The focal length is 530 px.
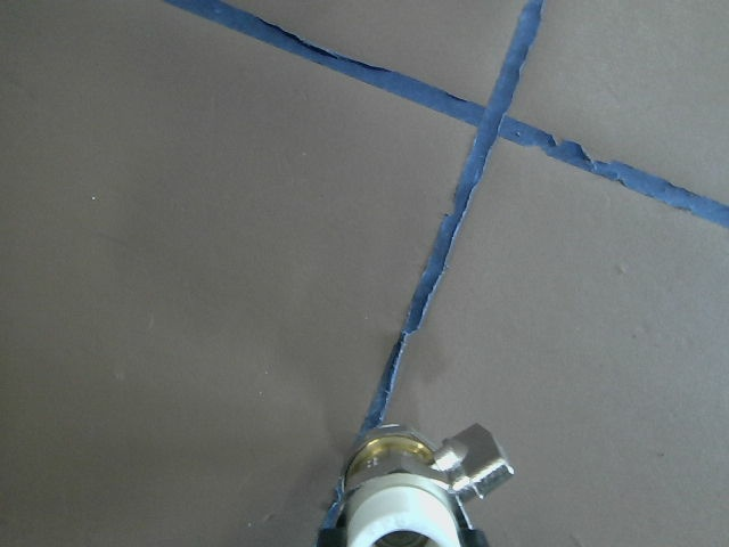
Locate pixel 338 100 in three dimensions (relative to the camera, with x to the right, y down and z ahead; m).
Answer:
(-0.012, -0.081, 0.244)

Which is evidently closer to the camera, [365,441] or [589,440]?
[365,441]

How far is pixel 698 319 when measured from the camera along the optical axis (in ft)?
0.811

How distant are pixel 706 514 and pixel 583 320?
0.108 m

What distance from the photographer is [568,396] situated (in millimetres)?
245

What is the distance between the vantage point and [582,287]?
0.246 meters

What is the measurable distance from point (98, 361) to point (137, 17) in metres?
0.159

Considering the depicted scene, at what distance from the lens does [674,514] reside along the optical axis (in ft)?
0.806

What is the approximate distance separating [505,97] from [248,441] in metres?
0.197

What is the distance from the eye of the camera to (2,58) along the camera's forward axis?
241mm

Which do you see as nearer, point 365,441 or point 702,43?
point 365,441

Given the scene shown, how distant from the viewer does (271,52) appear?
9.61 inches

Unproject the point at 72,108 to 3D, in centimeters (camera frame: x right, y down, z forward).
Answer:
(-13.4, -7.7, 24.1)

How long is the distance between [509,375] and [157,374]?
0.161m

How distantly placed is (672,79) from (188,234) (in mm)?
237

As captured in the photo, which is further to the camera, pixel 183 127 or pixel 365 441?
pixel 183 127

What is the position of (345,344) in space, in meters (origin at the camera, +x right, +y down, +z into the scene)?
(-0.009, 0.031, 0.243)

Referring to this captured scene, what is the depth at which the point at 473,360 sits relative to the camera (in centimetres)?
24.4

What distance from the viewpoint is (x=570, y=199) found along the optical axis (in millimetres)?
246

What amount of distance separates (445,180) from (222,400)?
0.471 feet

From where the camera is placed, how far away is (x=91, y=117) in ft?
0.793
